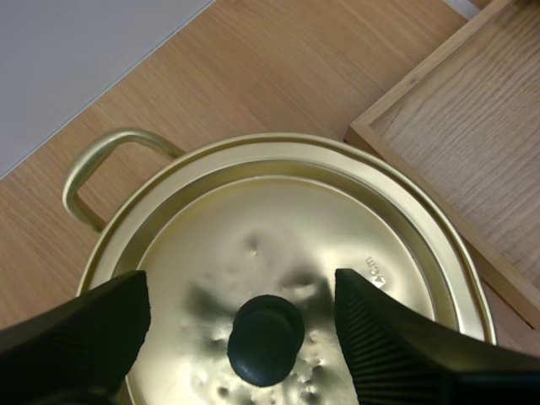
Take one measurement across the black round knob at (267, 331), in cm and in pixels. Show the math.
Physical size: about 3.2 cm
Edge pixels: (250, 384), (279, 297)
Size in pixels = sqrt((279 - 250)^2 + (384 - 297)^2) = 92 px
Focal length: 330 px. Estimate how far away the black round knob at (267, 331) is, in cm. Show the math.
Depth = focal length * physical size / size in pixels = 330 * 3.2 / 92 = 11.5 cm
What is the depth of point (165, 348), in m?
0.136
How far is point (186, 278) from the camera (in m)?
0.141
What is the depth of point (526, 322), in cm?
19.1
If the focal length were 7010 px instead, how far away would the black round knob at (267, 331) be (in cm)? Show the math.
Depth = focal length * physical size / size in pixels = 7010 * 3.2 / 92 = 243.8 cm
